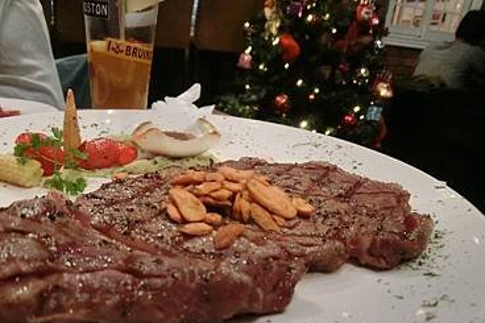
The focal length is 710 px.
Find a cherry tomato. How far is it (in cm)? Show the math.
Pixel: (41, 152)
Endpoints: (20, 135), (61, 166)
Size in the image = √((61 − 20)² + (166 − 135)²) = 51 px
Actual size ≈ 3.0 cm
Depth = focal length × actual size ÷ size in the image = 710 × 3.0 ÷ 51 = 41.8 cm
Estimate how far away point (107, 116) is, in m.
0.472
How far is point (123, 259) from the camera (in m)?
0.284
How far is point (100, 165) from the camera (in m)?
0.431
